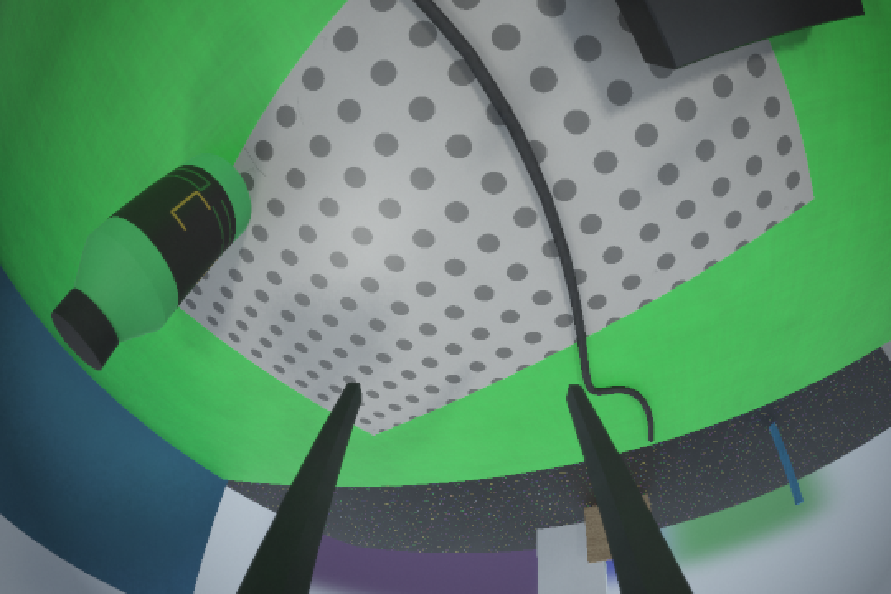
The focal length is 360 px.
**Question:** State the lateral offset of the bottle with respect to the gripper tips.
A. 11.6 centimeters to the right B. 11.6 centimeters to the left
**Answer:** B

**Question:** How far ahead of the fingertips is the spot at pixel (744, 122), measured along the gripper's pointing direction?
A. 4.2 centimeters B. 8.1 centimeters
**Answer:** A

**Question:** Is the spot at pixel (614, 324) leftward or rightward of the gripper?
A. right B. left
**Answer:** A

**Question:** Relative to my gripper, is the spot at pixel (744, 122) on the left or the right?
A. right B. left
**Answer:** A

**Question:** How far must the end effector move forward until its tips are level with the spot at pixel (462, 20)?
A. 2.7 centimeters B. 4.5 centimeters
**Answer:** B

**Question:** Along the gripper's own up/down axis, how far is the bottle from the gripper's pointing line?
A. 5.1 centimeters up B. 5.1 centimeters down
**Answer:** A

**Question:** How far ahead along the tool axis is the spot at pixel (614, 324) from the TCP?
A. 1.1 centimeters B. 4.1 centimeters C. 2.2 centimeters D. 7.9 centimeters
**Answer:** D

